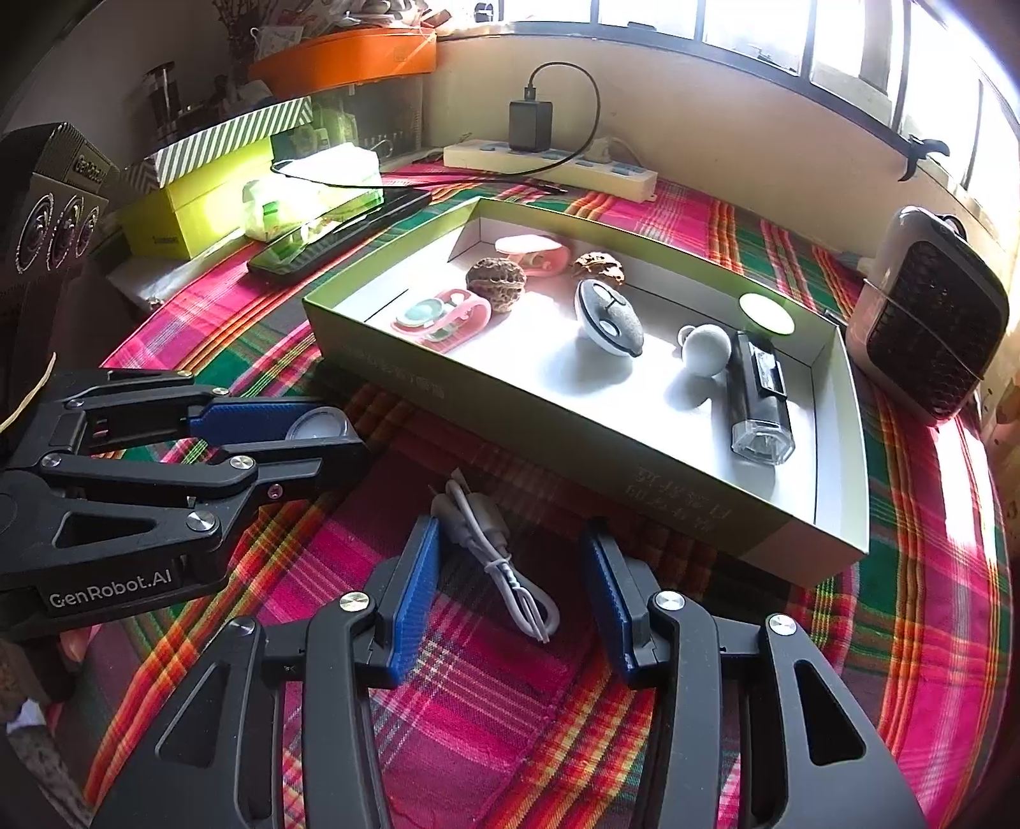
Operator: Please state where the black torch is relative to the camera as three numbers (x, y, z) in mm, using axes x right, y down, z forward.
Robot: (106, -14, 140)
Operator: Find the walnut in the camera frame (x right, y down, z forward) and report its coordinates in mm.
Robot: (-5, -73, 182)
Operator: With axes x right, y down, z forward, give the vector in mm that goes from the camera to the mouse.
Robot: (47, -52, 172)
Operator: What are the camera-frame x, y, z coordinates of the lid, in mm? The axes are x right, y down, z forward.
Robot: (-70, -1, 134)
